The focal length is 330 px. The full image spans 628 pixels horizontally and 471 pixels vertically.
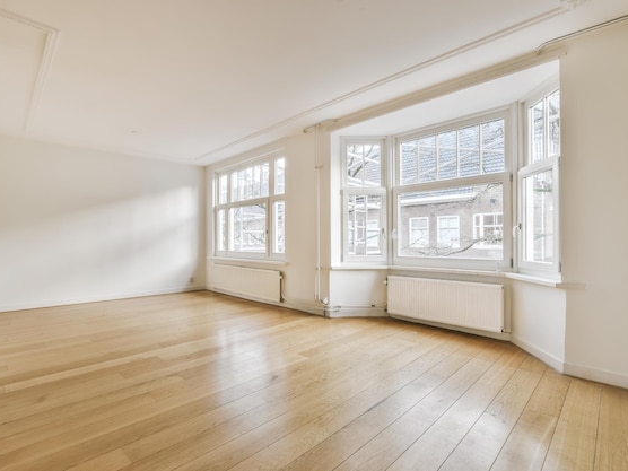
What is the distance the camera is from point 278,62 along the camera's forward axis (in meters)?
2.95

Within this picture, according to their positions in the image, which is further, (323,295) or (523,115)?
(323,295)

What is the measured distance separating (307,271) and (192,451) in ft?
10.4

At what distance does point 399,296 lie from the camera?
13.5 ft

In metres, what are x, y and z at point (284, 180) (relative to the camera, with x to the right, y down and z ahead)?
(-0.47, -0.89, 5.26)

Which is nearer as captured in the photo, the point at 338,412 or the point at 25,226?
the point at 338,412

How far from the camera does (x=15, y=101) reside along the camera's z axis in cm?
382

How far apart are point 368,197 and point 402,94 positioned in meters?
1.39

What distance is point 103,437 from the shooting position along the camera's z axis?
5.97ft

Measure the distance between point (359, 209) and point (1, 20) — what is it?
3741 mm

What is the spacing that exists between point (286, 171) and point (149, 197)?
2955 mm

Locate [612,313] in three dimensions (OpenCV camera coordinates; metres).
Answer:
(2.18, 0.57, 2.32)

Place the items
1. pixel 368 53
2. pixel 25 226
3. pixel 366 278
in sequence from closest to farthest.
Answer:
pixel 368 53
pixel 366 278
pixel 25 226

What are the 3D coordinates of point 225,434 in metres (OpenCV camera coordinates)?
(-0.49, 1.10, 1.83)

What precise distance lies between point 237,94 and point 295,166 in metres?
1.56

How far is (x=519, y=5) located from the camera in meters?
2.17

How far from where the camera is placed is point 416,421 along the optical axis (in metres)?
1.91

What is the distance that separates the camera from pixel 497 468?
1515 millimetres

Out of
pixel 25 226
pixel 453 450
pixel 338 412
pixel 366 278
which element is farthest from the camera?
pixel 25 226

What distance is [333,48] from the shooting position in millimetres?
2707

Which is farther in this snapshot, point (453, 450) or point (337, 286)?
point (337, 286)

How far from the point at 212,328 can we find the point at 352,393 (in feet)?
7.53

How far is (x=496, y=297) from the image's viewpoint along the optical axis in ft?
10.8
